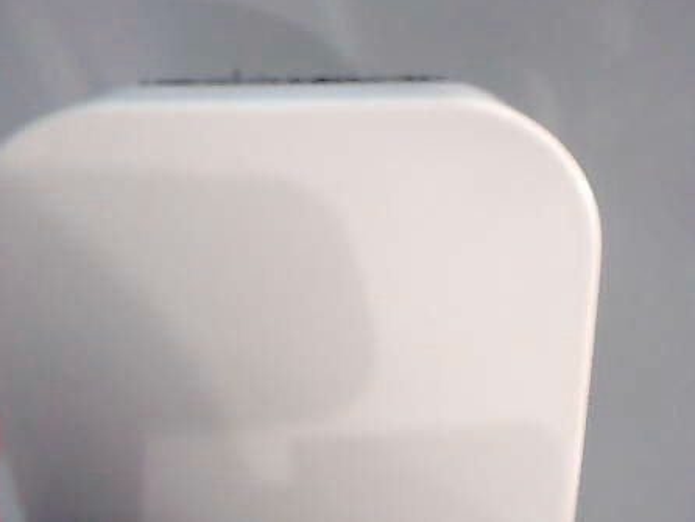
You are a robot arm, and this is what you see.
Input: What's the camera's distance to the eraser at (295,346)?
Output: Looks like 7.9 cm.
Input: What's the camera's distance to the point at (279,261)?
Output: Looks like 7.6 cm.
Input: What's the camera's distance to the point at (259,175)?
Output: Looks like 7.3 cm.
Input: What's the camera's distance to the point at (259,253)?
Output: Looks like 7.6 cm.
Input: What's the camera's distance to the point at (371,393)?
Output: Looks like 8.1 cm.
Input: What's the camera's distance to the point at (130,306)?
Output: Looks like 7.8 cm.
